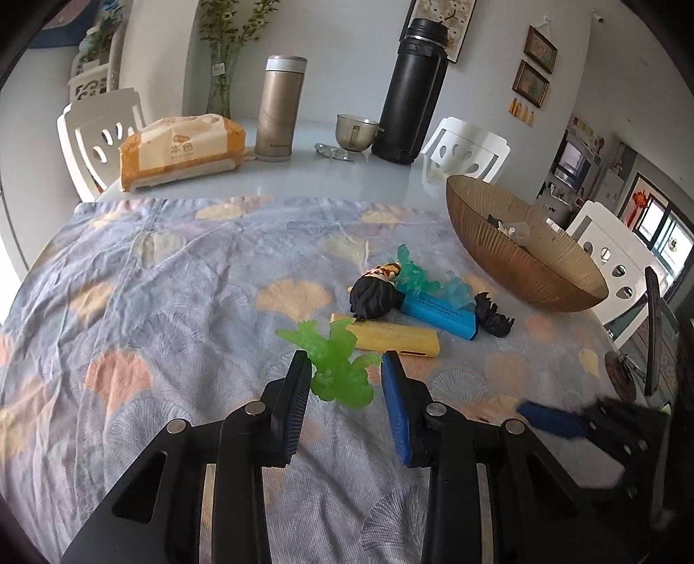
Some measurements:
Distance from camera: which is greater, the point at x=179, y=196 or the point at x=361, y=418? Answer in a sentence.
In this photo, of the point at x=179, y=196 and the point at x=361, y=418, the more distant one is the point at x=179, y=196.
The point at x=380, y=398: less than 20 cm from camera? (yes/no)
yes
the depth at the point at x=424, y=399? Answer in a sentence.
The point at x=424, y=399 sits 8.5 cm from the camera.
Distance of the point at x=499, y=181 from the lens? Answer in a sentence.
From the lens, the point at x=499, y=181 is about 122.2 cm away.
